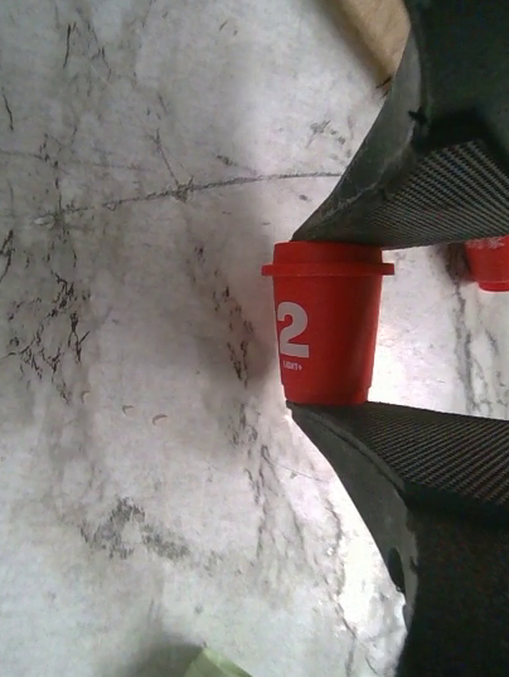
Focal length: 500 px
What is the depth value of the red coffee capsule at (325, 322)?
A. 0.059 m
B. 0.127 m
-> B
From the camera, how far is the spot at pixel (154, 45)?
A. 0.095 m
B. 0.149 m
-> B
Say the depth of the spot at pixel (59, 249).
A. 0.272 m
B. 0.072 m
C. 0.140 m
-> C
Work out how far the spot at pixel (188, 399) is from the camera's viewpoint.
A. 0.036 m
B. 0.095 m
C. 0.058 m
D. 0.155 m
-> D
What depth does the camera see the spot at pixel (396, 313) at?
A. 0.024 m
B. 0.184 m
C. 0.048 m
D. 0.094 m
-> B
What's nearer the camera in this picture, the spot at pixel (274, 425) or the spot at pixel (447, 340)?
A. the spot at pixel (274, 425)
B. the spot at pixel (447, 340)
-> A
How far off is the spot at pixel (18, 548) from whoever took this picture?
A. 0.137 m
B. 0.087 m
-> A
